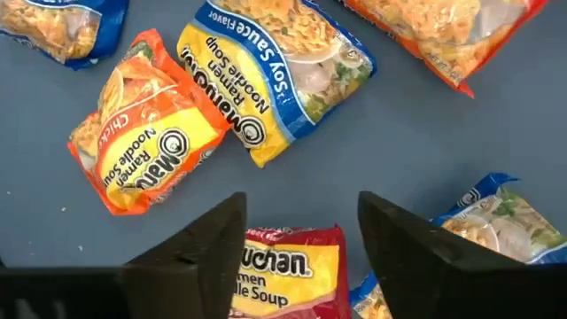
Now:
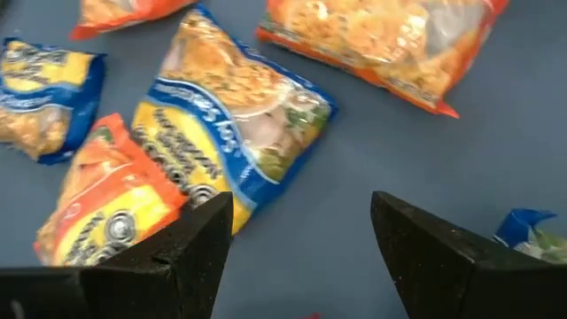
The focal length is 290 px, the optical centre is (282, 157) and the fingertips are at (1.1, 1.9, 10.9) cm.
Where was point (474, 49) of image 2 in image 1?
[502, 42]
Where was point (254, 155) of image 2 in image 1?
[302, 98]
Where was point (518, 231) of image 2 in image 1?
[491, 187]
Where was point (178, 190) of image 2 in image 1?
[224, 117]
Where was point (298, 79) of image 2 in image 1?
[349, 36]
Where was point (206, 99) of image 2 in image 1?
[263, 39]
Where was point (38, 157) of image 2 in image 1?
[65, 60]
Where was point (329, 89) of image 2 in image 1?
[371, 50]
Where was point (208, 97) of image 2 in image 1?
[264, 37]
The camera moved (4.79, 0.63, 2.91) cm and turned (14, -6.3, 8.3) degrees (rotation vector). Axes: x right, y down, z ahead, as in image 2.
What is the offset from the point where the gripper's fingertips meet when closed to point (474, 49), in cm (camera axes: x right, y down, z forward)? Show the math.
In image 1: (502, 42)
Lens distortion: small
With the camera's turn undone = (502, 42) rotated by (-14, 6.3, -8.3) degrees = (521, 79)
Disparity in x = 521 − 474 = 47 px
Pixels from centre = 521 − 282 = 239 px
Depth = (focal length × move right − pixels from centre × move ahead) / disparity = (290 × 4.79 − 239 × 2.91) / 47 = (1389.1 − 695.49) / 47 = 693.61 / 47 = 14.8 cm
Right of the camera ≈ 10.0 cm
Down from the camera ≈ -5.6 cm
From the fingertips = (right, down, depth) − fingertips = (10.0, -5.6, 14.8) − (1.1, 1.9, 10.9) = (8.9, -7.5, 3.9) cm
Would the fingertips close on that exact spot? no
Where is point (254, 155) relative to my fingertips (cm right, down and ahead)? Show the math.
In image 1: (302, 98)
Lens distortion: small
With the camera's turn undone = (302, 98) rotated by (-14, 6.3, -8.3) degrees = (330, 165)
Disparity in x = 330 − 254 = 76 px
Pixels from centre = 330 − 282 = 48 px
Depth = (focal length × move right − pixels from centre × move ahead) / disparity = (290 × 4.79 − 48 × 2.91) / 76 = (1389.1 − 139.68) / 76 = 1249.42 / 76 = 16.4 cm
Right of the camera = (x − centre x) × depth / focal length = (254 − 282) × 16.4 / 290 = -1.6 cm
Down from the camera = (y − centre y) × depth / focal length = (155 − 157) × 16.4 / 290 = -0.1 cm
From the fingertips = (right, down, depth) − fingertips = (-1.6, -0.1, 16.4) − (1.1, 1.9, 10.9) = (-2.7, -2.0, 5.5) cm
Would the fingertips close on that exact spot? no
